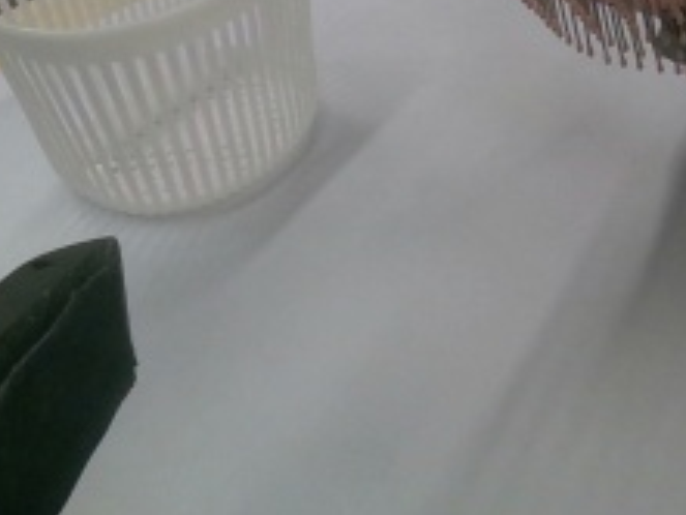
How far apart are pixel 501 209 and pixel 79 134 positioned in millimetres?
169

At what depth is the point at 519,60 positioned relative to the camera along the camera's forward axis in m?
0.35

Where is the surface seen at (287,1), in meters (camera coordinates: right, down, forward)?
(-0.021, -0.098, 0.254)

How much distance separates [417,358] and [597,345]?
0.208ft

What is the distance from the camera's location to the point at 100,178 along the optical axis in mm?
266

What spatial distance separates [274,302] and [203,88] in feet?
0.27

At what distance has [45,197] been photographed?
0.30 meters

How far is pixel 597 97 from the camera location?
1.075 ft

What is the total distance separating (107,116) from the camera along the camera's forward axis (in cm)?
23.8

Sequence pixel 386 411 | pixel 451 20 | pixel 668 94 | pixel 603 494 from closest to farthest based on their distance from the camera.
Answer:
pixel 603 494 → pixel 386 411 → pixel 668 94 → pixel 451 20

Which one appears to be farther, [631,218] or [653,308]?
[631,218]

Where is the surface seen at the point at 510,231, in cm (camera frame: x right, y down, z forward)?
(6.8, -1.1, 27.2)

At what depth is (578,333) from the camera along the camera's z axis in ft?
0.78

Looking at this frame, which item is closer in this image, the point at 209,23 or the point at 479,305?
the point at 209,23

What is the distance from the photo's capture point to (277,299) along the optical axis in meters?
0.26

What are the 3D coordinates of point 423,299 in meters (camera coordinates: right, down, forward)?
(0.030, 0.015, 0.252)

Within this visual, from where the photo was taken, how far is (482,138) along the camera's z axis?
0.31m

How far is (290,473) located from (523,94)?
0.22 metres

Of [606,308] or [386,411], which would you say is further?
[606,308]

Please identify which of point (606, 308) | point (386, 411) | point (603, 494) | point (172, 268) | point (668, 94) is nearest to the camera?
point (603, 494)

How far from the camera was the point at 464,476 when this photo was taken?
20.7 centimetres

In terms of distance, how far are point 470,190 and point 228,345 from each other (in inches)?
4.79

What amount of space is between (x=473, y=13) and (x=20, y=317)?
364mm
